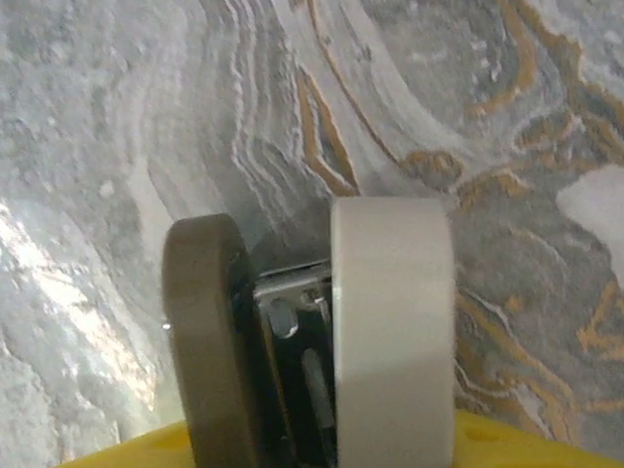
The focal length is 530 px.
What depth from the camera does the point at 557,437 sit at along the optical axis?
0.309ft

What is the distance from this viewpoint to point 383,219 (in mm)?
69

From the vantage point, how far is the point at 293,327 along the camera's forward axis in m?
0.076

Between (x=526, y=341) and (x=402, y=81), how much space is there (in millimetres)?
51

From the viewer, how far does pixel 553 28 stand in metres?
0.086

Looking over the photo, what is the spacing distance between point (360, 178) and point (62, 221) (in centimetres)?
5.3

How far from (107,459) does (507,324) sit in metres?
0.068

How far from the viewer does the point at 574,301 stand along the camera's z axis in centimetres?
9.1

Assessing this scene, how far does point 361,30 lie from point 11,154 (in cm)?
6.4

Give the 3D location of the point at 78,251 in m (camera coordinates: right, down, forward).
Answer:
(-0.041, 0.003, 0.094)

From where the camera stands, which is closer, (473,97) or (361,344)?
(361,344)

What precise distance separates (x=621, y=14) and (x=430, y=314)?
62 millimetres

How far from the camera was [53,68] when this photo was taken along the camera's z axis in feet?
0.297

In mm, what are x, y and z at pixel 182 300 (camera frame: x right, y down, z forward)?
(-16, 8, 66)

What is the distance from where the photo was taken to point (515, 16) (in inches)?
3.40

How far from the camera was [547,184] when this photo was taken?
8.9 centimetres

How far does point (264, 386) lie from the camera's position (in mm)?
75

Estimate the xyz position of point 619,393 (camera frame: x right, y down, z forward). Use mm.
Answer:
(55, 29, 93)

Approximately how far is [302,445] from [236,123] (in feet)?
0.174

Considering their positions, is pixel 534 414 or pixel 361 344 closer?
pixel 361 344
